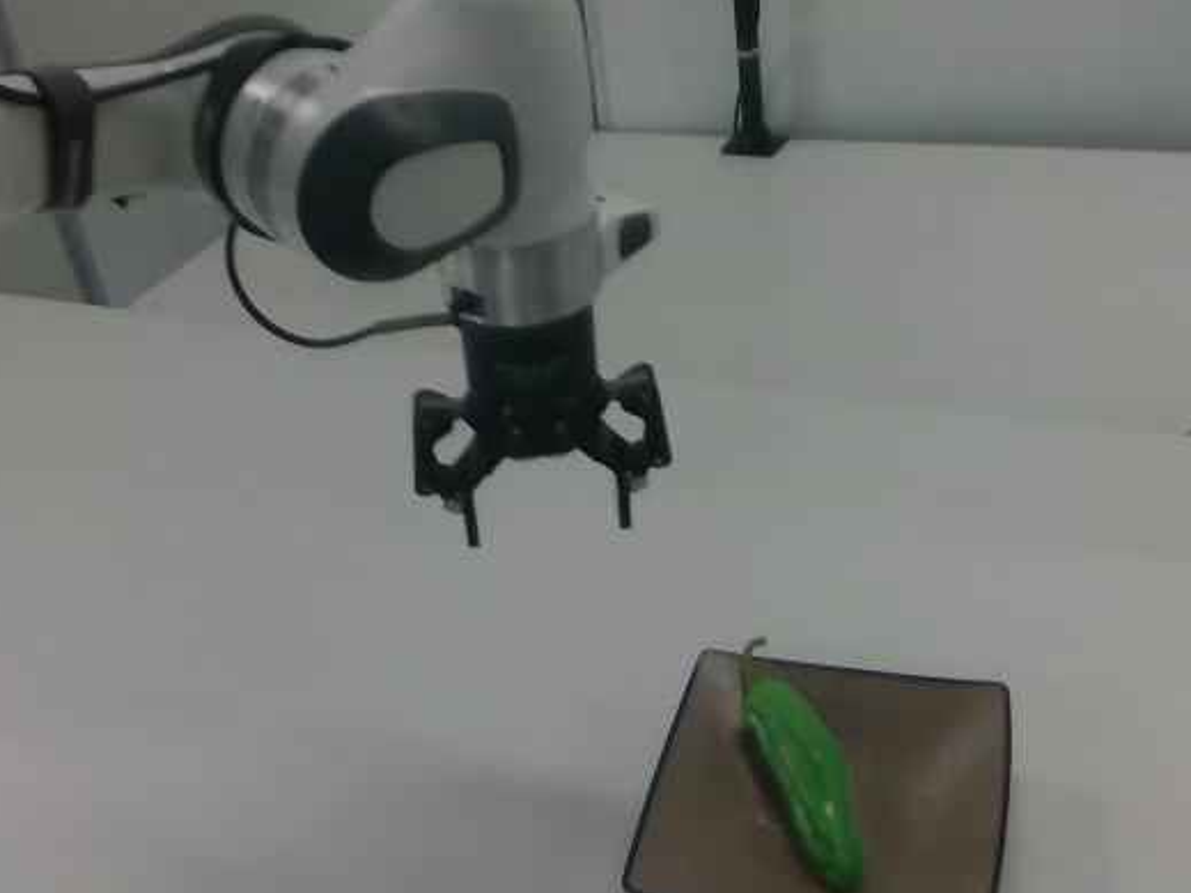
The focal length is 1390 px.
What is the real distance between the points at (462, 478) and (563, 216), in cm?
18.7
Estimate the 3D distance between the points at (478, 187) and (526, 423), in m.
0.191
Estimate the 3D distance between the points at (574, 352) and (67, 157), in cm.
27.1
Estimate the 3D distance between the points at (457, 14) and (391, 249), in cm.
11.0
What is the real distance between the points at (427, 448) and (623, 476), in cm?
11.7
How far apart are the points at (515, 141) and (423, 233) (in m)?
0.065
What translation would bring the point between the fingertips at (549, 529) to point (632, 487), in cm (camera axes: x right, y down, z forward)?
5.0, -2.6, -2.0
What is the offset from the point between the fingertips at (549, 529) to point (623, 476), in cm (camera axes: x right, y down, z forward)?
4.4, -3.3, -3.2
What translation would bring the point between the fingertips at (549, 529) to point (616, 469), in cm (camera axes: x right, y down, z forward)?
4.0, -3.8, -3.6
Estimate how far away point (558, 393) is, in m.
0.757
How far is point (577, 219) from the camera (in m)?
0.704
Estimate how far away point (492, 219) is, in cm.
65.9
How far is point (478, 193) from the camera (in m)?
0.639
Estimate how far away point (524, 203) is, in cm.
68.4
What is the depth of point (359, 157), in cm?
60.3
